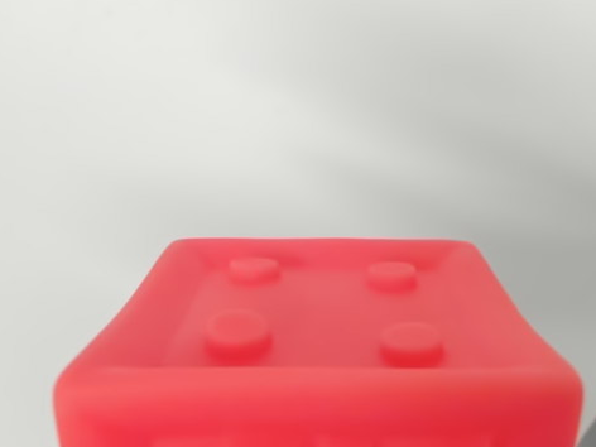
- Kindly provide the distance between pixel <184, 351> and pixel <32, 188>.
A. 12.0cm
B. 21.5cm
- B
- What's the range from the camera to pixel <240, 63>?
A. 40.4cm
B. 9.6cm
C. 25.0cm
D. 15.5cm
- C
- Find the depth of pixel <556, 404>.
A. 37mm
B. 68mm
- B
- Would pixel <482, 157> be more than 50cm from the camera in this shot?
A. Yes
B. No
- B
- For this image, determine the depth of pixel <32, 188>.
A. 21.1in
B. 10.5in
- B
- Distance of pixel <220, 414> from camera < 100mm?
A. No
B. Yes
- B
